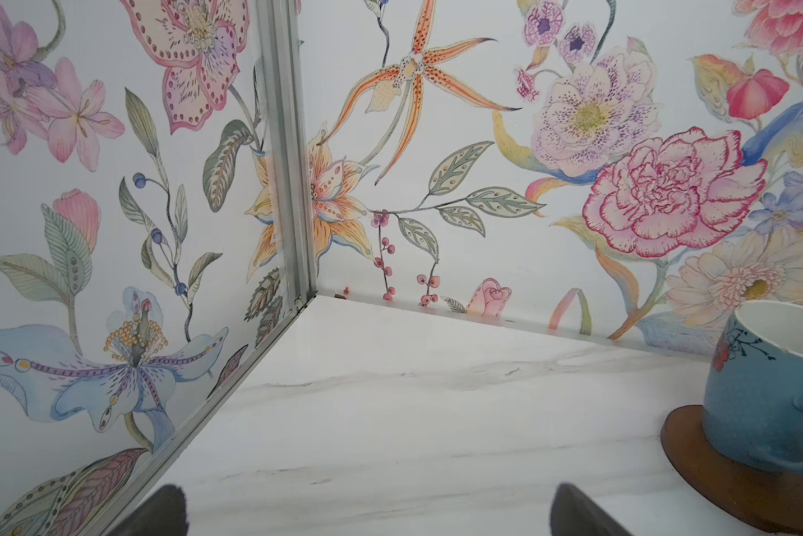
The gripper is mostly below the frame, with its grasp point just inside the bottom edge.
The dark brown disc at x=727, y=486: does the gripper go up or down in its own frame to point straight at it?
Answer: down
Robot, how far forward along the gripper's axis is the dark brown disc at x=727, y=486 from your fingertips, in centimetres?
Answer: 12.5
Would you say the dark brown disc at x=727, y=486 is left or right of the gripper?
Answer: right
